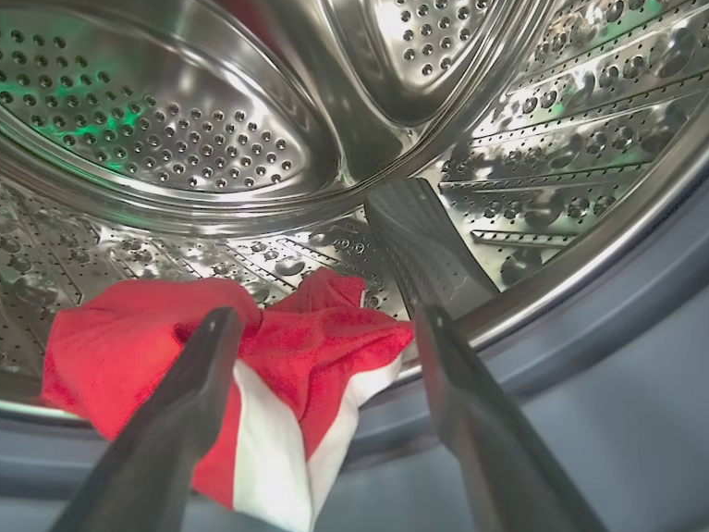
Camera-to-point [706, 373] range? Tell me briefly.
Somewhere near 12.2 centimeters.

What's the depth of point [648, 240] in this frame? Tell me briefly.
Somewhere near 14.5 centimeters.

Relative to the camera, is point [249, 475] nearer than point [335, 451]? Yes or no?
Yes

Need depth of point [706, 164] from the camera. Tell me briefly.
13.7 centimeters, roughly.

